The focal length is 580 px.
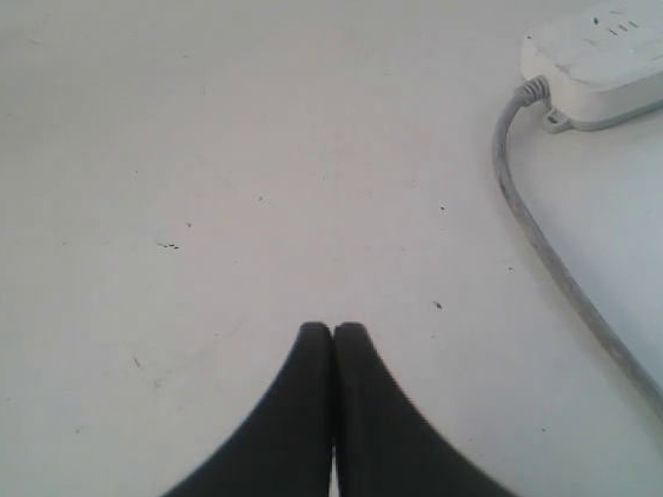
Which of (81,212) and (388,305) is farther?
(81,212)

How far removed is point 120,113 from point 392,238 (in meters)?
0.23

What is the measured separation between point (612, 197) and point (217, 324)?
0.19 m

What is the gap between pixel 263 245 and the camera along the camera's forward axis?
0.971ft

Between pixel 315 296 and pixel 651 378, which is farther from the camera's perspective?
pixel 315 296

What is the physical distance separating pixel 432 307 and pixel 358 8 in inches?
10.87

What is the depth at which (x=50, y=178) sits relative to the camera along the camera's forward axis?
0.37 meters

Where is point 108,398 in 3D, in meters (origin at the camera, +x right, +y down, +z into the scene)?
(-0.096, 0.065, 0.256)

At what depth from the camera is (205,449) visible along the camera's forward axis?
0.766ft

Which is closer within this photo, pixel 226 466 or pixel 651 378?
pixel 226 466

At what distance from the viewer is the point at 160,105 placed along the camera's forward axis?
1.307 feet

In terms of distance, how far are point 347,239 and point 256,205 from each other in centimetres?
6.0

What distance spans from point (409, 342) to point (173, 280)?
123mm

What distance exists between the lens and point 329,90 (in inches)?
14.71

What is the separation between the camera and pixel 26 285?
0.31m

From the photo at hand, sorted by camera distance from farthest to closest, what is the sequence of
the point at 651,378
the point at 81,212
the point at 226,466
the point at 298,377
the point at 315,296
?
the point at 81,212
the point at 315,296
the point at 651,378
the point at 298,377
the point at 226,466

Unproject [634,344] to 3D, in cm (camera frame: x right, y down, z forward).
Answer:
(11.6, 3.6, 22.9)

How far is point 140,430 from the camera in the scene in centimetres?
24.4

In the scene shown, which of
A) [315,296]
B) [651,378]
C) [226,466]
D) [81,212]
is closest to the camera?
[226,466]

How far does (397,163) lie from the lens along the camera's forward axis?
1.042 feet

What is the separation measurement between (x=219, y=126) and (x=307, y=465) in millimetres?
323

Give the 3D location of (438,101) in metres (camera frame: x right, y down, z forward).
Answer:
(0.065, -0.088, 0.345)

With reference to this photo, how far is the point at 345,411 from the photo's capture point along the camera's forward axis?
0.292 feet
